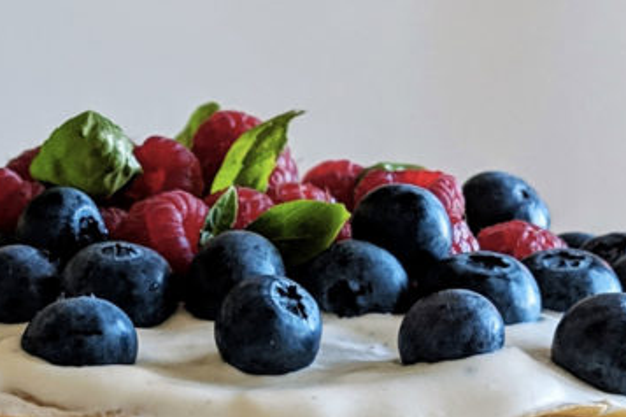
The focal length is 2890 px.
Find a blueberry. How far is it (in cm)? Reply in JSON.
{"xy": [618, 344], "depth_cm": 39.2}
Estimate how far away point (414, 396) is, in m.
0.384
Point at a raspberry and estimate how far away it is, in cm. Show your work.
Pixel: (418, 181)
Edges: (360, 179), (463, 197)
Apparent size = √((463 - 360)² + (197 - 179)²) = 105 px
True size ≈ 1.7 cm
Distance from the camera = focal length · true size / apparent size = 2890 · 1.7 / 105 = 46.8 cm
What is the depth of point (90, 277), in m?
0.412
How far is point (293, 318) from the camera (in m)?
0.390
